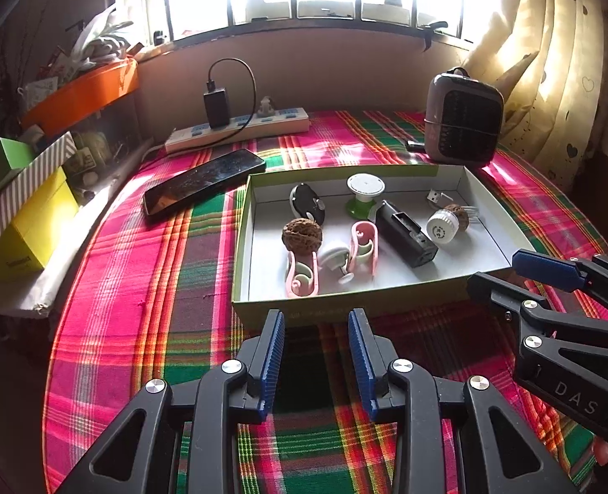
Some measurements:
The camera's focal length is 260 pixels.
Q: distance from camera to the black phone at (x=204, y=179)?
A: Somewhere near 29.9 cm.
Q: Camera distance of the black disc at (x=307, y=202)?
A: 22.4 cm or so.
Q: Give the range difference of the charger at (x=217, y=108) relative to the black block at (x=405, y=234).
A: Just about 18.2 cm.
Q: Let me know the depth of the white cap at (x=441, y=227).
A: 20.1 cm or so.
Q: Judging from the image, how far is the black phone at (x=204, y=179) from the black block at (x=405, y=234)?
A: It comes to 24.2 cm.
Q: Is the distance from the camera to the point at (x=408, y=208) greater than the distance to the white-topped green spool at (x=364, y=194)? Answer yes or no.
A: Yes
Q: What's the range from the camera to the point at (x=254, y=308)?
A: Roughly 14.6 cm.
